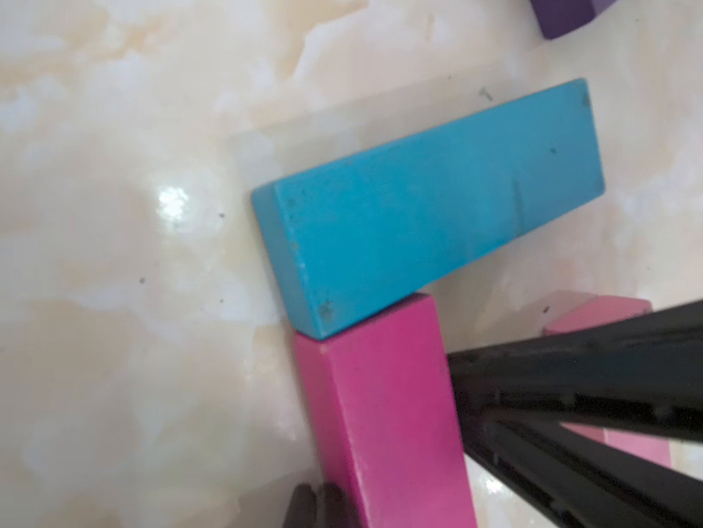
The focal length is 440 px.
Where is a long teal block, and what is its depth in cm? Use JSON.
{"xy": [369, 223], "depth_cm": 8.5}
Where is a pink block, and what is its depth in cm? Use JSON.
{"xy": [373, 375], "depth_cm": 8.3}
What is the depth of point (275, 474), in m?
0.095
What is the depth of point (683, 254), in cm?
15.9
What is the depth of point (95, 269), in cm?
7.9
